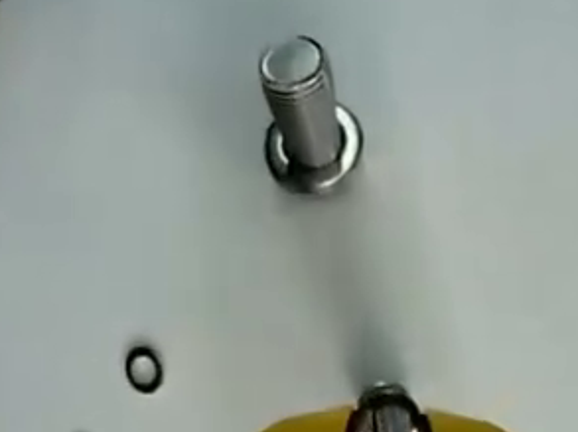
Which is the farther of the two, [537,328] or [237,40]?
[237,40]

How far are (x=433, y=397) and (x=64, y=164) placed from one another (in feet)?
0.650

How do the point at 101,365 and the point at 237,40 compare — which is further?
the point at 237,40

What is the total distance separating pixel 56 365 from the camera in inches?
6.43

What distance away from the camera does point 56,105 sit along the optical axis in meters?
0.205

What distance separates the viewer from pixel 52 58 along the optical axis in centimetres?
21.9

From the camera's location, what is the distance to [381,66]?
0.174 metres

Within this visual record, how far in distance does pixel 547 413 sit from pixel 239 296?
0.126 metres

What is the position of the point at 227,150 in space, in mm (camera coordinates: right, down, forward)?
(-26, -27, 175)

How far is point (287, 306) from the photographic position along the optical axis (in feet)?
0.498

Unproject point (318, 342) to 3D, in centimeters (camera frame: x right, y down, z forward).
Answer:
(1.0, 4.5, 14.6)

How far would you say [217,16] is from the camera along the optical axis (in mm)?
200

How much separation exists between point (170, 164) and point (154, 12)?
0.330 ft

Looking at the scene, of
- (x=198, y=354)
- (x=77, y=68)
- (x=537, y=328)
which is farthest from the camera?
(x=77, y=68)

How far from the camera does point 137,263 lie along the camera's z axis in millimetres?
168

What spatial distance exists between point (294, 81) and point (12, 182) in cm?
18.5

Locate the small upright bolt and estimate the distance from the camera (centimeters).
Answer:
[389,421], 11.5 centimeters

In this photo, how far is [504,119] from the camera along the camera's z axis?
6.19 inches
